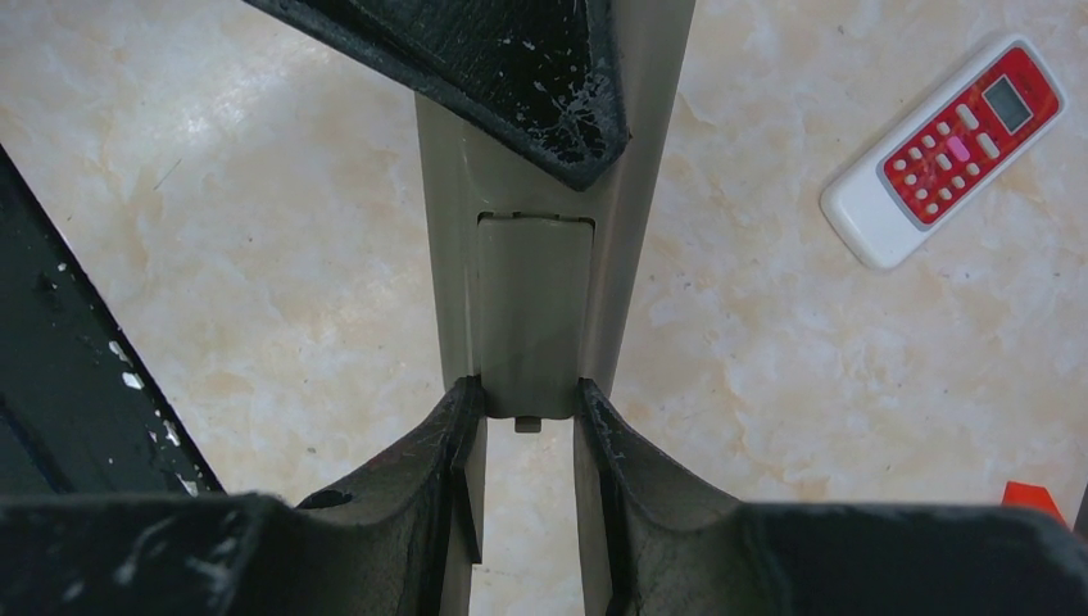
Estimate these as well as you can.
Question: Set the gripper width for the remote: how wide is it (millimetres)? Just the number.
Answer: 54

Question: Before I go further, how long is the remote (millimetres)? Just the number.
Answer: 134

Question: How far into the scene is the remote, counting from the camera (millimetres)? Just the number.
Answer: 282

